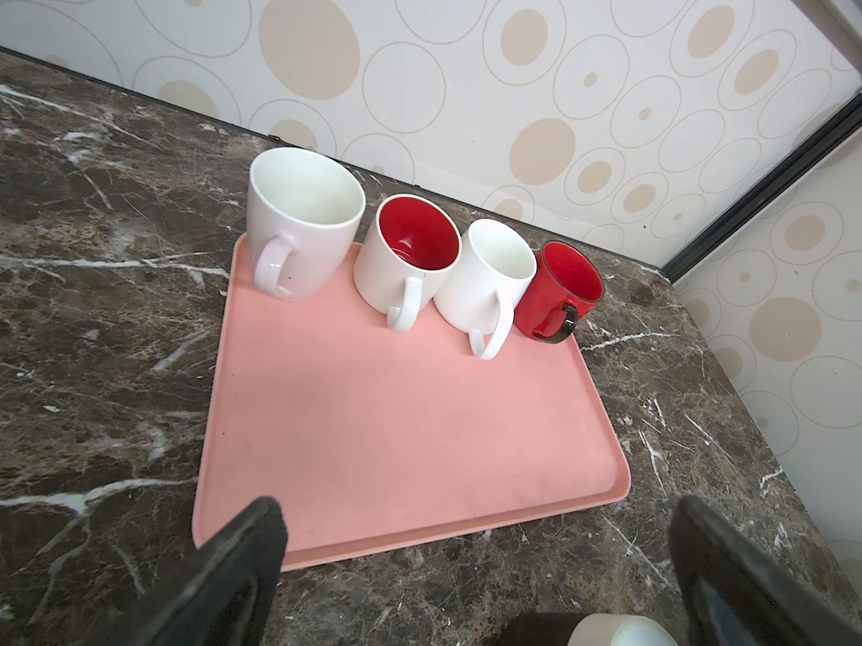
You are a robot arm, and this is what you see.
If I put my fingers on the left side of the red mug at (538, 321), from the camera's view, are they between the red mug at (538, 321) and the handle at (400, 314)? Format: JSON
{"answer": "yes"}
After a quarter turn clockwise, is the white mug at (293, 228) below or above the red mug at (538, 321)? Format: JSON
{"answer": "above"}
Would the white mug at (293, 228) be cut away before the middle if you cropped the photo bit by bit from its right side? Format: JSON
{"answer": "no"}
